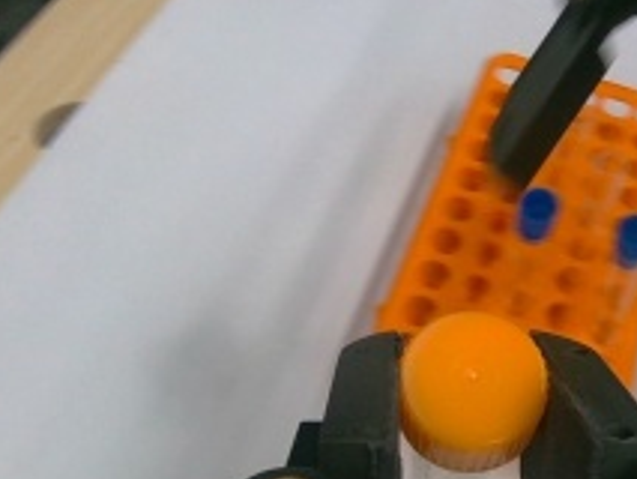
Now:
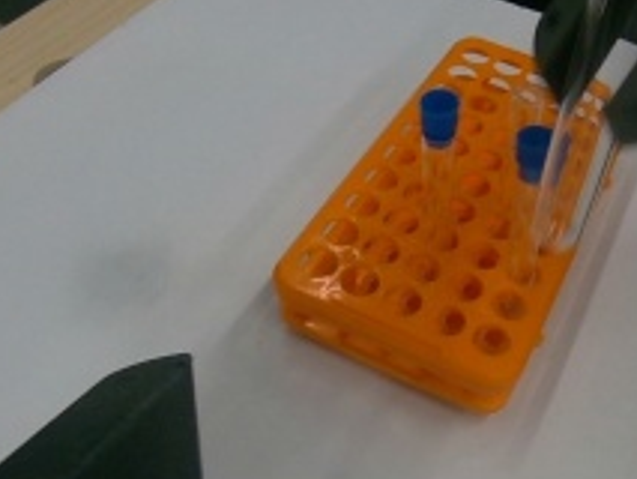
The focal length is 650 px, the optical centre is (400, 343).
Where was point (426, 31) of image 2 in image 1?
[436, 31]
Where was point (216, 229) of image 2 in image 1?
[271, 296]
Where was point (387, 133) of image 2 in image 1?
[437, 183]
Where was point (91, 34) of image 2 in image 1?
[81, 71]
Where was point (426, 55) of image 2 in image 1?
[441, 61]
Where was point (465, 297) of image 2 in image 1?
hidden
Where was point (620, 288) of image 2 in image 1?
out of view
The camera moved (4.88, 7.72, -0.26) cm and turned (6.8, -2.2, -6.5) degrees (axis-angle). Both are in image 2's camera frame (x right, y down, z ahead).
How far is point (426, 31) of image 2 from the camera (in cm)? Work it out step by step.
Same point in image 1: (436, 31)
Lens distortion: small
Corrected for the turn = (436, 31) rotated by (-6.8, 2.2, 6.5) degrees = (488, 127)
Shift in y = 127 - 31 = 96 px
Pixels from centre = 127 - 343 = -216 px
Depth = (focal length * move down - pixels from centre * move ahead) / shift = (650 * 7.72 - (-216) * (-0.26)) / 96 = (5018 - 56.16) / 96 = 4961.84 / 96 = 51.7 cm
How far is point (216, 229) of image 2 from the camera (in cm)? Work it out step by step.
Same point in image 1: (271, 296)
Lens distortion: small
Corrected for the turn = (271, 296) rotated by (-6.8, 2.2, 6.5) degrees = (299, 360)
Shift in y = 360 - 229 = 131 px
Pixels from centre = 360 - 343 = 17 px
Depth = (focal length * move down - pixels from centre * move ahead) / shift = (650 * 7.72 - 17 * (-0.26)) / 131 = (5018 - (-4.42)) / 131 = 5022.42 / 131 = 38.3 cm
